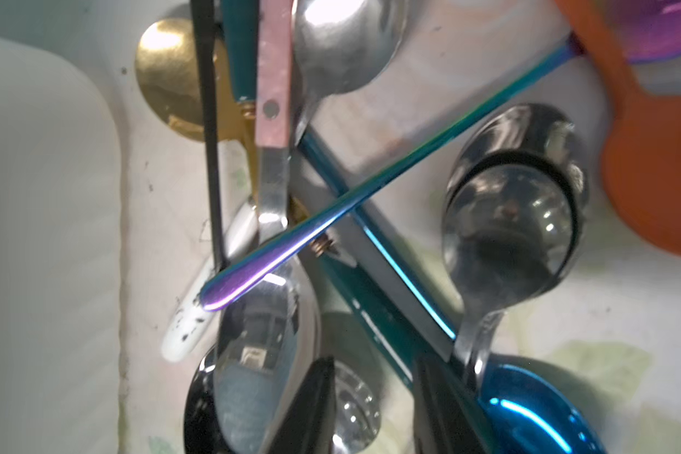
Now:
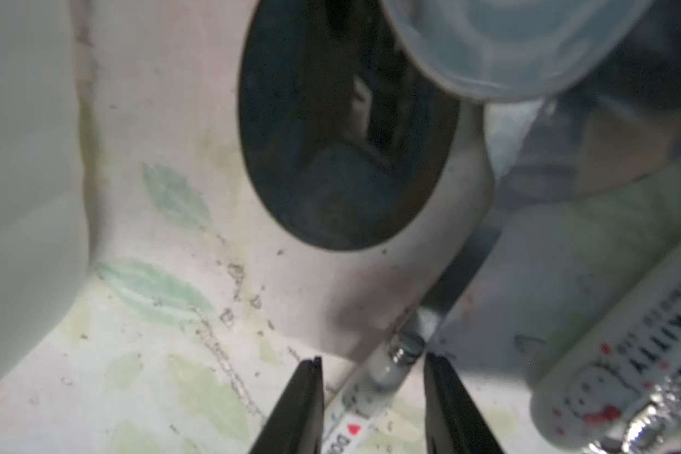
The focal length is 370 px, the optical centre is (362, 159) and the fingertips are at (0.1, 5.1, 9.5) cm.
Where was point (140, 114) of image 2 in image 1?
[148, 410]
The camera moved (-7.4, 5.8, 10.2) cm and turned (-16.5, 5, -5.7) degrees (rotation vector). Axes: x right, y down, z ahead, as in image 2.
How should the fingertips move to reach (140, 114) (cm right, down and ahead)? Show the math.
Same point in image 1: (148, 410)
Lens distortion: small, but non-square pixels can throw off triangulation
Depth ≈ 8.7 cm
Right of the camera = (x - centre x) · depth / focal length = (140 - 362) · 8.7 / 370 = -5.2 cm
Down from the camera = (y - centre y) · depth / focal length = (114 - 159) · 8.7 / 370 = -1.1 cm
Offset = (right, down, depth) - fingertips = (-5.2, -1.1, 8.7) - (0.1, 5.1, 9.5) = (-5.3, -6.2, -0.8) cm
Would closing now pinch that exact spot? no
